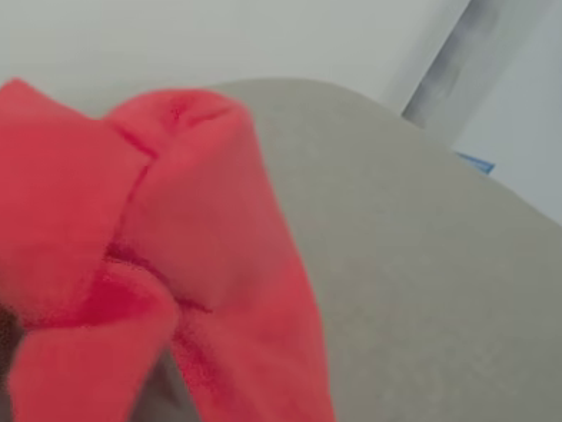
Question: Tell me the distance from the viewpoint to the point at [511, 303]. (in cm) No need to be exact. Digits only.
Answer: 47

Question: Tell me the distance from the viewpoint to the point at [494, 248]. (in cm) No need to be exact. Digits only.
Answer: 52

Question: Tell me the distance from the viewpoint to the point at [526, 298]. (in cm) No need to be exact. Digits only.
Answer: 48

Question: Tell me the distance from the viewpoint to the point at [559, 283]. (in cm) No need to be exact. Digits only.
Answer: 52

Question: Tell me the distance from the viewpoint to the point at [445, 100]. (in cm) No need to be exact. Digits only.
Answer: 106

